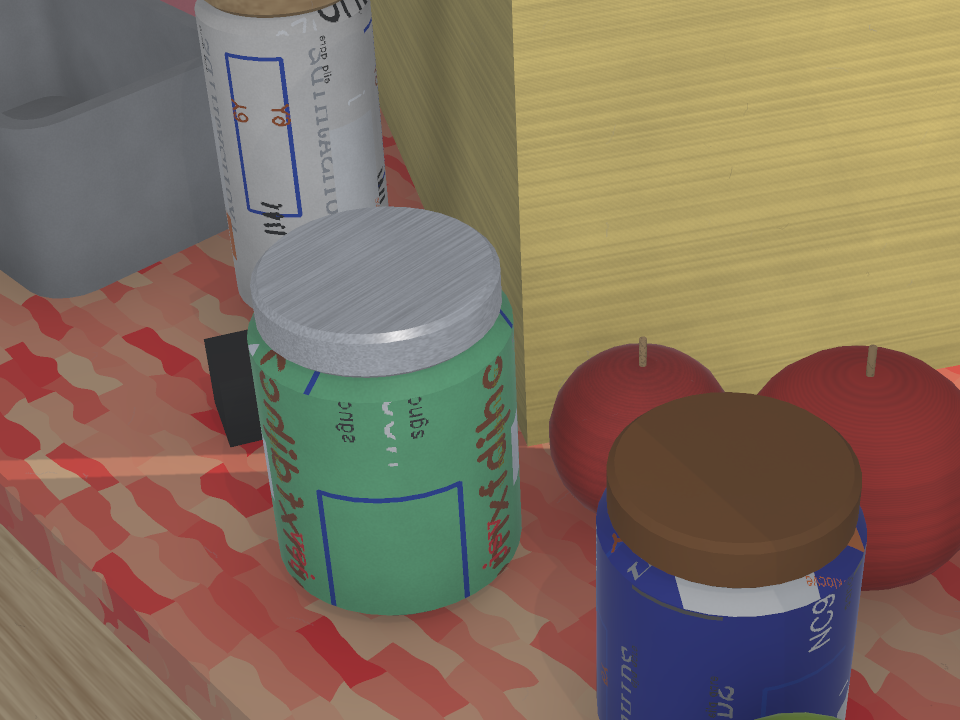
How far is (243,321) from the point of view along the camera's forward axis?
0.660m

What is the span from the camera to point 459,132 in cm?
61.0

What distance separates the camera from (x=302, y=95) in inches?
23.27

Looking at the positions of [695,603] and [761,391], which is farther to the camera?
[761,391]

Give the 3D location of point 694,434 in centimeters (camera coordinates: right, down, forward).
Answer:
(5.7, 2.0, 43.4)

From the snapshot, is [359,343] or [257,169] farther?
[257,169]

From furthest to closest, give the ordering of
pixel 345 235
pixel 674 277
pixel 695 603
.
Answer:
1. pixel 674 277
2. pixel 345 235
3. pixel 695 603

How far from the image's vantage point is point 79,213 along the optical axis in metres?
0.662

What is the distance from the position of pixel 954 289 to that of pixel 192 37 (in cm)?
33.6

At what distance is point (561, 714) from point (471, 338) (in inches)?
4.49

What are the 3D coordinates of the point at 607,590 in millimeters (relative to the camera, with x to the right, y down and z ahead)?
(34, 61, 433)

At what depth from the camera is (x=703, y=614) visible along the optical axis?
0.409 meters

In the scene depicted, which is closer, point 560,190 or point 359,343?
point 359,343

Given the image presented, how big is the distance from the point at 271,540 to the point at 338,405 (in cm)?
10.3

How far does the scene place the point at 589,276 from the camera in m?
0.551

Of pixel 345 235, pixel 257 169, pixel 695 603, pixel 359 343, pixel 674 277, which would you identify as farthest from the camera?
pixel 257 169

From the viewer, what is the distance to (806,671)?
424mm

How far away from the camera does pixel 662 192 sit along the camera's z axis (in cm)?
53.9

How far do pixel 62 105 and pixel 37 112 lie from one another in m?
0.013

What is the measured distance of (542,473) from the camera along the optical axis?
574mm

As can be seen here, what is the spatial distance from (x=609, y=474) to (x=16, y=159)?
324mm

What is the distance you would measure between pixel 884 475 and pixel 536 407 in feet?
0.467

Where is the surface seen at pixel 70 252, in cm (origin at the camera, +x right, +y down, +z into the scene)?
(-16.6, -4.4, 66.8)
